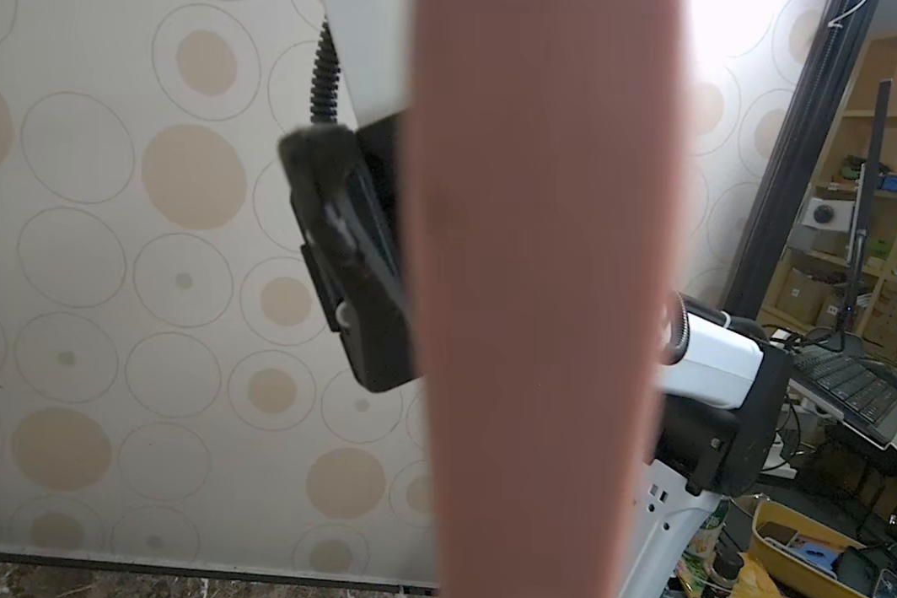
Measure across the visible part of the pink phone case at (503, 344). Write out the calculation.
Real size ≈ 2.2 cm
Edge pixels: (417, 343), (660, 348)
Size in the image = √((660 - 417)² + (348 - 343)²) = 243 px
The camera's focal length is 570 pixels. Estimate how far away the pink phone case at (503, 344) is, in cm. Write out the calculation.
Depth = focal length × real size / size in the image = 570 × 2.2 / 243 = 5.2 cm
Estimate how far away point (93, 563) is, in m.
0.66
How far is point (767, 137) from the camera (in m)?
0.74
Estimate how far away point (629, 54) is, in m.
0.04
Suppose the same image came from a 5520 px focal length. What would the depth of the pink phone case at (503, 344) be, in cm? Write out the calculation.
Depth = focal length × real size / size in the image = 5520 × 2.2 / 243 = 50.0 cm
